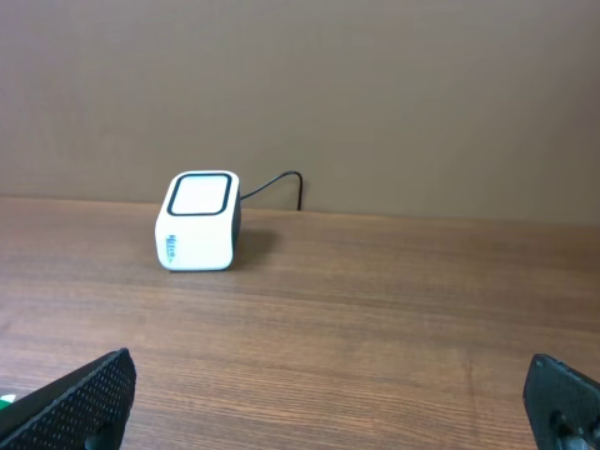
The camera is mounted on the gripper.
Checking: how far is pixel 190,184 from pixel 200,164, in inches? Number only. 5.1
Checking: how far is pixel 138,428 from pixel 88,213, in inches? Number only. 18.2
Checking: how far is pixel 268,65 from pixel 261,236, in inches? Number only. 9.4
